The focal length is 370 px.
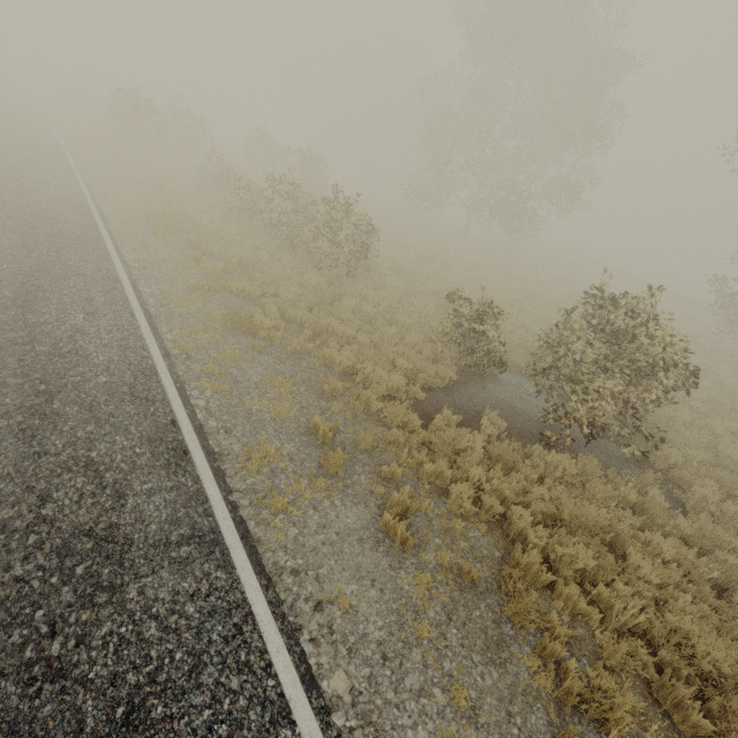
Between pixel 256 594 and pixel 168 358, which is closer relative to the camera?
pixel 256 594

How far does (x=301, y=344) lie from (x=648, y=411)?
29.4ft

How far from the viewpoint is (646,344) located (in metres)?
7.72

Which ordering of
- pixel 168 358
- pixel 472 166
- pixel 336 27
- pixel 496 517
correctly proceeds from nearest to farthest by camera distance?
pixel 496 517 → pixel 168 358 → pixel 472 166 → pixel 336 27

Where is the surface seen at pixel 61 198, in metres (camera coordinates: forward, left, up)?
(12.82, 10.68, 5.91)

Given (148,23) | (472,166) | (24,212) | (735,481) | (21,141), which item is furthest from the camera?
(148,23)

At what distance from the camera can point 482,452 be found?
715 cm

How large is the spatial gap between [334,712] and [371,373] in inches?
241

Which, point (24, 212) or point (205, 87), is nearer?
point (24, 212)

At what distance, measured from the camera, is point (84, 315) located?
750 centimetres

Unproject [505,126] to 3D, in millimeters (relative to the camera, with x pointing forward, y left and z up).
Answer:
(27094, -10033, 17823)

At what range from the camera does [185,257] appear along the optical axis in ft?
38.7

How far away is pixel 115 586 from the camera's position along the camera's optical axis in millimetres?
3754

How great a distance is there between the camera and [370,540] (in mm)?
5230

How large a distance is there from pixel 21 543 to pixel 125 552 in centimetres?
98

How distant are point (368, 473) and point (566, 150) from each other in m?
29.0

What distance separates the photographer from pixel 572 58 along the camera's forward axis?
22.7 metres

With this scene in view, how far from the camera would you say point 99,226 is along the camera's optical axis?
11789mm

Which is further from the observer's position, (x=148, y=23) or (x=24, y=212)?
(x=148, y=23)

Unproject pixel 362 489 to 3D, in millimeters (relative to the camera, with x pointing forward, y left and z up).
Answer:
(5957, 102, -1945)
